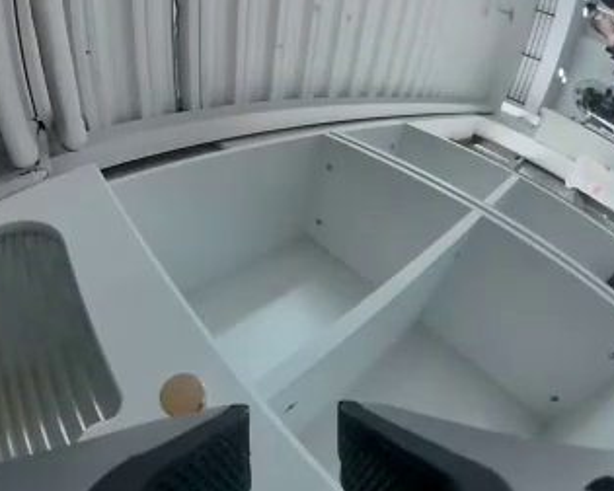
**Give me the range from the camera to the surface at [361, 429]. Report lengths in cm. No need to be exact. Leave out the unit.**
9

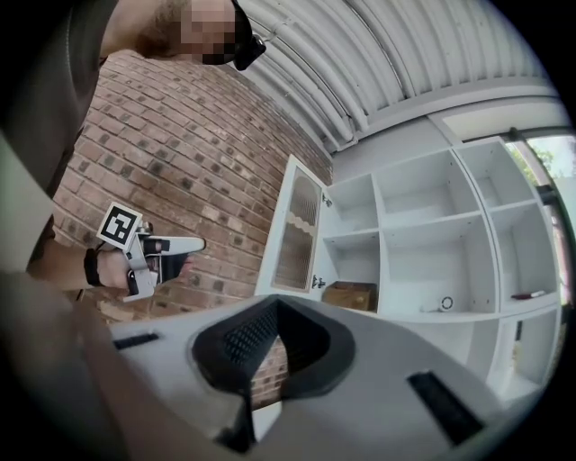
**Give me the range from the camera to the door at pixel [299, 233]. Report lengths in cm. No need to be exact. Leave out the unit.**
56

